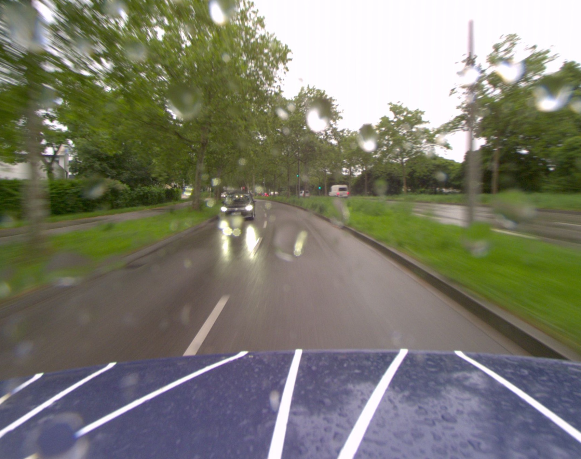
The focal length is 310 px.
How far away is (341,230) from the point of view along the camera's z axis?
12.0 meters

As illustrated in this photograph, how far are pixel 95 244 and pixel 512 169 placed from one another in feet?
130

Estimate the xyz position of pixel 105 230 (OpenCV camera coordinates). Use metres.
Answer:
(-6.96, -0.01, 12.04)

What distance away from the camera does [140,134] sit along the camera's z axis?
57.2 ft

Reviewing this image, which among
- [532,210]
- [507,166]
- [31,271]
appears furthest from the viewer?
[507,166]

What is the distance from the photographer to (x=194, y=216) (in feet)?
60.0

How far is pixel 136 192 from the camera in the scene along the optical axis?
3352cm

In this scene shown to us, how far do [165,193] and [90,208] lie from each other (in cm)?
2615

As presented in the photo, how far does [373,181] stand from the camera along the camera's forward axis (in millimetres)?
59016

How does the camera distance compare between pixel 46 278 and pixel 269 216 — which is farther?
pixel 269 216

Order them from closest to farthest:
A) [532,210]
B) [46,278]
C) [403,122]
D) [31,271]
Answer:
[46,278] → [31,271] → [532,210] → [403,122]

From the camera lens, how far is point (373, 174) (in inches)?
2350

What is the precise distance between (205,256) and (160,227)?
5.95 metres

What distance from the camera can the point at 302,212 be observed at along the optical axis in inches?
876

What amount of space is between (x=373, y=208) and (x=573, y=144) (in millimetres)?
23144

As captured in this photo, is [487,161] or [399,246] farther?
[487,161]

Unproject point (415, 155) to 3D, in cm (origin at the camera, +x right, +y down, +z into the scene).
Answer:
(1636, -974, 3939)

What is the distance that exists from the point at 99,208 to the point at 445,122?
29.8m

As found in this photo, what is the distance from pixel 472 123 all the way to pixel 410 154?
105 ft

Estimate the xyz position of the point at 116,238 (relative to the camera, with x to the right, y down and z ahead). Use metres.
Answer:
(-5.94, 0.27, 10.95)

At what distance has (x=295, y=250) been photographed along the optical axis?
28.5 feet

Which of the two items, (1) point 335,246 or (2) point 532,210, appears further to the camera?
(2) point 532,210

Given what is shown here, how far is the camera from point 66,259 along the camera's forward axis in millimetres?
7970
